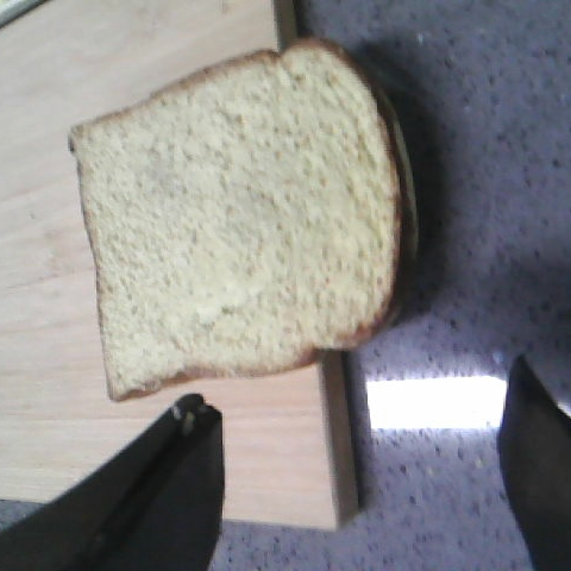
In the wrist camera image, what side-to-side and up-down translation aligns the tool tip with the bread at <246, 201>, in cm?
3.9 centimeters left; 2.1 centimeters up
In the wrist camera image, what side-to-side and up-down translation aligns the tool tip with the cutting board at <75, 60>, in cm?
13.1 centimeters left; 6.7 centimeters up
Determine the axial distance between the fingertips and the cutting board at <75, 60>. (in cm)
19.7 centimeters
